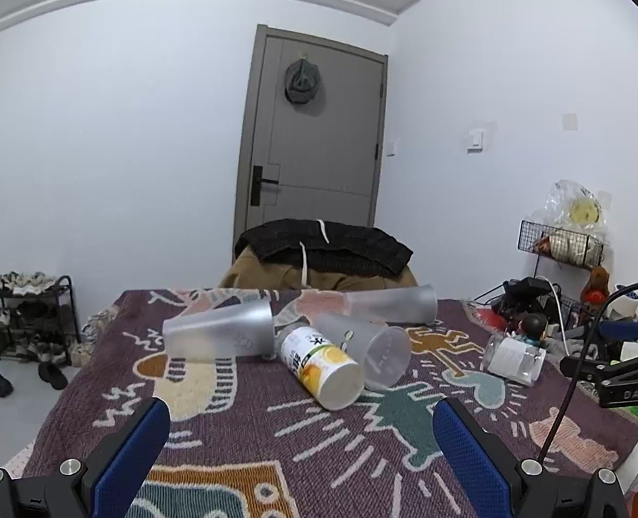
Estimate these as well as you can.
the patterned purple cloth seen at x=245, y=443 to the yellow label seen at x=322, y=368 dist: 11.5 cm
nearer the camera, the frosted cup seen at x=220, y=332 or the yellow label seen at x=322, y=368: the yellow label
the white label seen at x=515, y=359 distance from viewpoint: 41.3 cm
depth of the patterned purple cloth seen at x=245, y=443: 26.1 cm
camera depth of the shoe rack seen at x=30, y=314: 123.9 cm
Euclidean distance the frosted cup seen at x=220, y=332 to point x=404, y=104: 181.6 cm
